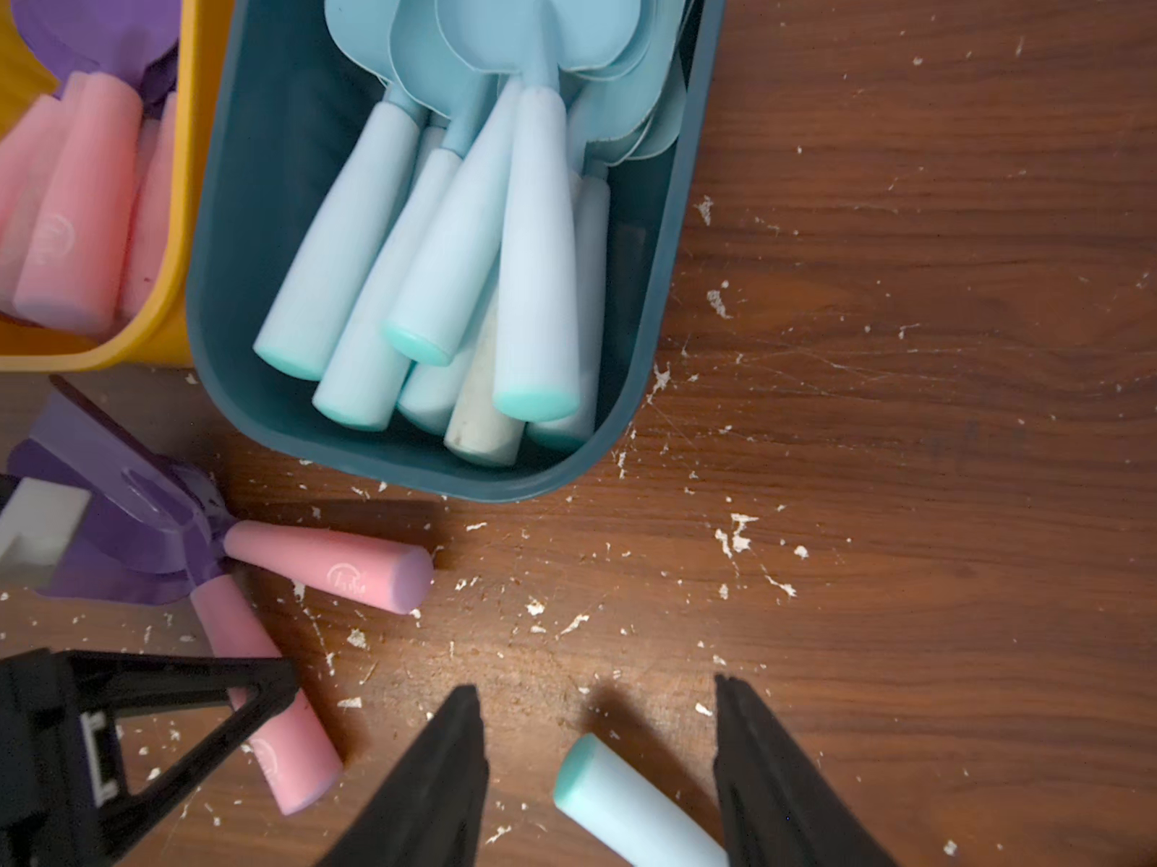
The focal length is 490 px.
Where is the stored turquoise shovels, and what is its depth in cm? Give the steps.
Location: (467, 225)
Opposite edges: (412, 358), (513, 142)
Span in pixels = sqrt((513 - 412)^2 + (358 - 142)^2) = 238 px
True span ≈ 8.3 cm
Depth = focal length * true span / span in pixels = 490 * 8.3 / 238 = 17.1 cm
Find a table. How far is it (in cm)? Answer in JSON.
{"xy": [918, 526], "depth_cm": 19.9}
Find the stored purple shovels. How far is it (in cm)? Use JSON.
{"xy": [83, 211], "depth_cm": 21.4}
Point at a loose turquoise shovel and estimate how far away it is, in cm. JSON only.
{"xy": [633, 807], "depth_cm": 18.7}
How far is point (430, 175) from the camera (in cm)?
18.9
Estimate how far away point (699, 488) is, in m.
0.215
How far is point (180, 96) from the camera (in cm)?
18.3
